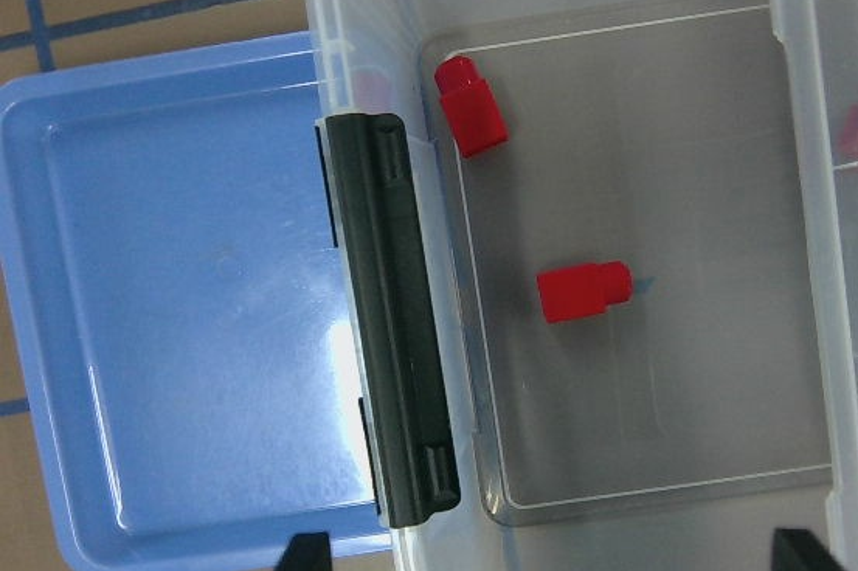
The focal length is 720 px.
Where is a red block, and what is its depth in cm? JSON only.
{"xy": [470, 106], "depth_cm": 43.2}
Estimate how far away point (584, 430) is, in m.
0.481
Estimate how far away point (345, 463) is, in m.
0.483
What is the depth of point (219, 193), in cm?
47.1
